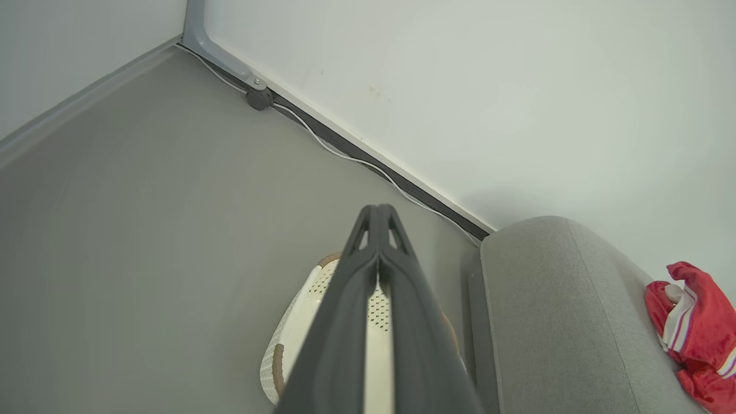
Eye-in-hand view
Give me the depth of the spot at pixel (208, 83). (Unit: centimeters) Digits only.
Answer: 60.9
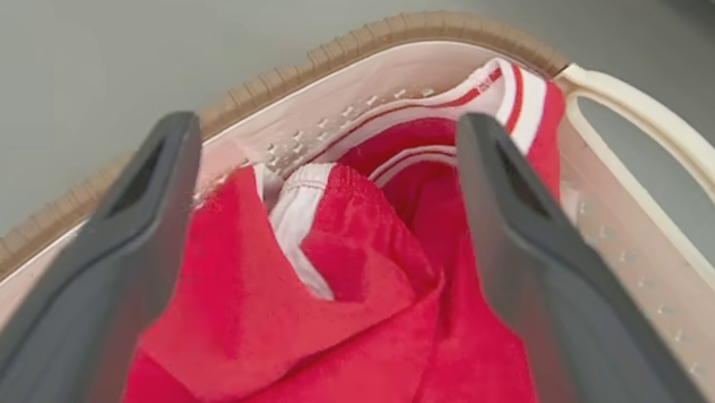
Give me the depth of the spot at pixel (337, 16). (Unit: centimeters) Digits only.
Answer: 38.6
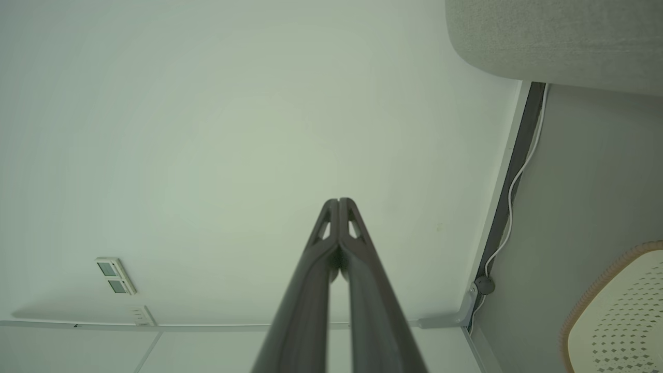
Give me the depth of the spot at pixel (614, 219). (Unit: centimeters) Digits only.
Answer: 42.3
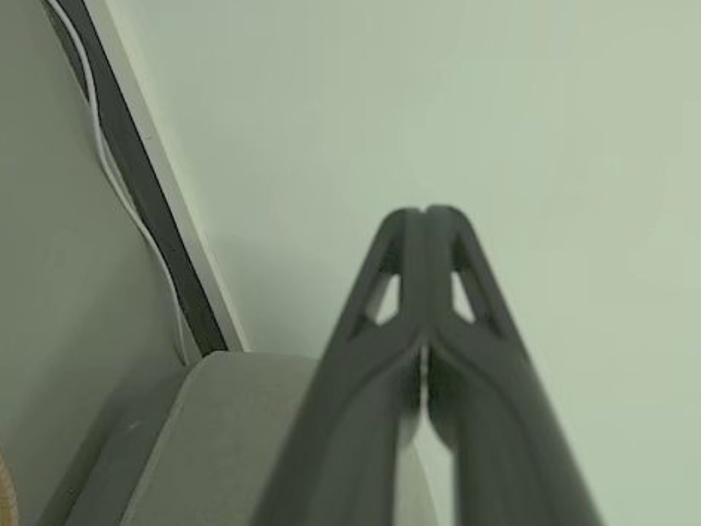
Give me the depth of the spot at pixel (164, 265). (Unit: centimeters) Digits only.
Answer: 90.5
